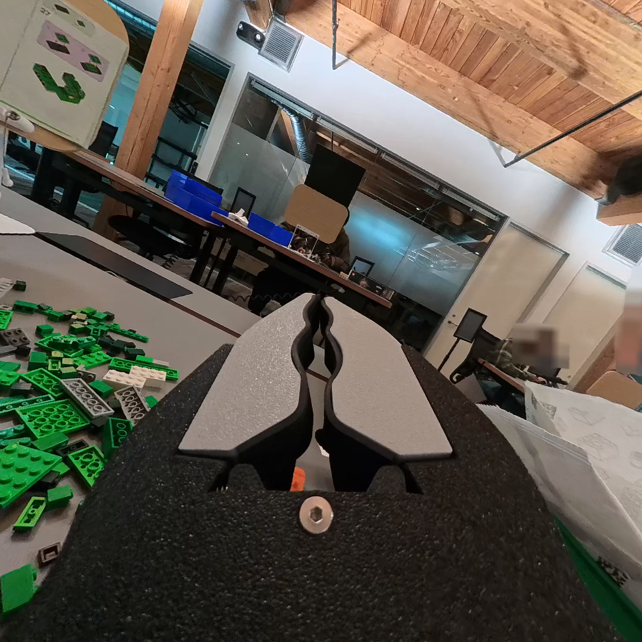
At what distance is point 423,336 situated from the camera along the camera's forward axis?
13.559 feet

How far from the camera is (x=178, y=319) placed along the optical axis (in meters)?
0.45

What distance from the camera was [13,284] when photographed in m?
0.32

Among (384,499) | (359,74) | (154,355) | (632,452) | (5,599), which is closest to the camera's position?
(384,499)

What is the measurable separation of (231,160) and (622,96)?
3866 millimetres

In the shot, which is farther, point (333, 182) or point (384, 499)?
point (333, 182)

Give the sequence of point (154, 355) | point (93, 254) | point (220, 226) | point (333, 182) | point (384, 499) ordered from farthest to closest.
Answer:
1. point (220, 226)
2. point (333, 182)
3. point (93, 254)
4. point (154, 355)
5. point (384, 499)

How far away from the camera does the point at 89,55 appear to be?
0.41m

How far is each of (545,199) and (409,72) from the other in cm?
229.7

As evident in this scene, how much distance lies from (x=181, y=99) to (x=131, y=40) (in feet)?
2.81

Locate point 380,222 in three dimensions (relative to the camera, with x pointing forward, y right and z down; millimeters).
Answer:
(3819, 799, -1335)

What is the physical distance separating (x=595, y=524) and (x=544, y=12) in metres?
3.50

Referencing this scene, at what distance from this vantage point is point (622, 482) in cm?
17.4

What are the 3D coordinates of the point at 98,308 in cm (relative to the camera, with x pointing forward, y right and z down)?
(36.5, -29.0, -1.7)

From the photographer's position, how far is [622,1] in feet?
6.66

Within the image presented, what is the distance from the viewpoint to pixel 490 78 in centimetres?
314.3

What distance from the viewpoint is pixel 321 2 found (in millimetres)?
3172

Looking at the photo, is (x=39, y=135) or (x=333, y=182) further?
(x=333, y=182)

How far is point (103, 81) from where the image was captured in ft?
1.40

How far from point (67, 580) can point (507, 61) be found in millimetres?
4327

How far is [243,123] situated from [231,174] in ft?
2.11

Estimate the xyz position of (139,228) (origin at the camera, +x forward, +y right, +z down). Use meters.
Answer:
(2.165, -1.403, -0.718)

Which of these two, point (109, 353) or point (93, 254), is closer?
point (109, 353)
